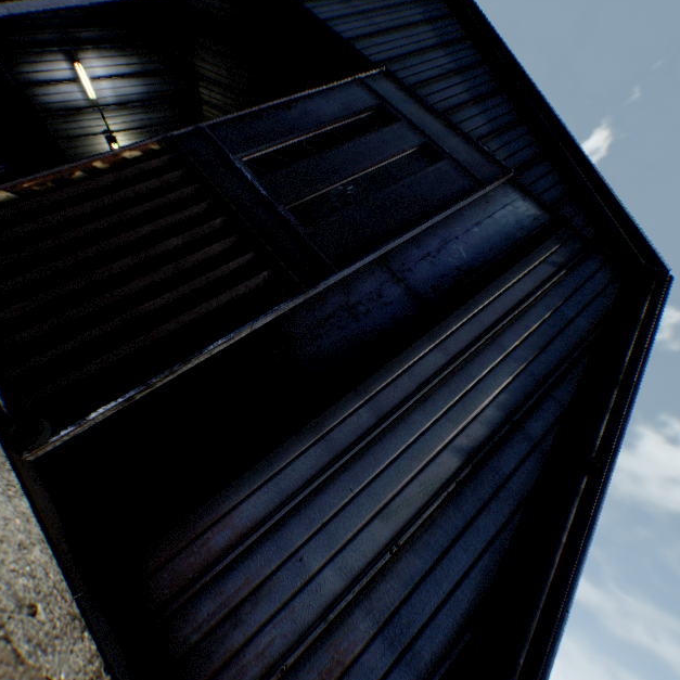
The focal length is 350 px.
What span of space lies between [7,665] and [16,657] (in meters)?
0.12

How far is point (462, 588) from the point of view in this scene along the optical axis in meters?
4.50

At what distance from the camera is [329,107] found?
8.36 meters

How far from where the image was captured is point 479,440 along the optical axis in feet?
17.8

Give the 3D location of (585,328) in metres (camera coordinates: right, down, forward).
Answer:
(4.80, -0.23, 6.74)

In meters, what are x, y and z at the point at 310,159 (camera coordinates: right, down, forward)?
(-0.62, -3.84, 7.44)

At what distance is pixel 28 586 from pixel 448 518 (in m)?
4.67

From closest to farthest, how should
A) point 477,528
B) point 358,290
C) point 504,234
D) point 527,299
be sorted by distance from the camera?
point 477,528 < point 358,290 < point 527,299 < point 504,234

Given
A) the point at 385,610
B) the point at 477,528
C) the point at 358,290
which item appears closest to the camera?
the point at 385,610

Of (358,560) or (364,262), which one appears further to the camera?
(364,262)

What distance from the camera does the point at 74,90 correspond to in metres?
18.2

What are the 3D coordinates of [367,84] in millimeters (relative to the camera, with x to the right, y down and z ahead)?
(708, -6595, 8963)

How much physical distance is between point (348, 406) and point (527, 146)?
8.73 m

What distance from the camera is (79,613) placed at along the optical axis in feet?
11.7

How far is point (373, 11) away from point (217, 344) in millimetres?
12689

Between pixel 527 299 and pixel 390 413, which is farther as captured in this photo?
pixel 527 299

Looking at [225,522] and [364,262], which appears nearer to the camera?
[225,522]

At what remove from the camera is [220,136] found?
7361 mm

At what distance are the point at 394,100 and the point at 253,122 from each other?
3.77 metres

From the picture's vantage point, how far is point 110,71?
59.6 feet

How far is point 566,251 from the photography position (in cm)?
763

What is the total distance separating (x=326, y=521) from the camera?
462 centimetres

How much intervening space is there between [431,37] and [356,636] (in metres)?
15.2
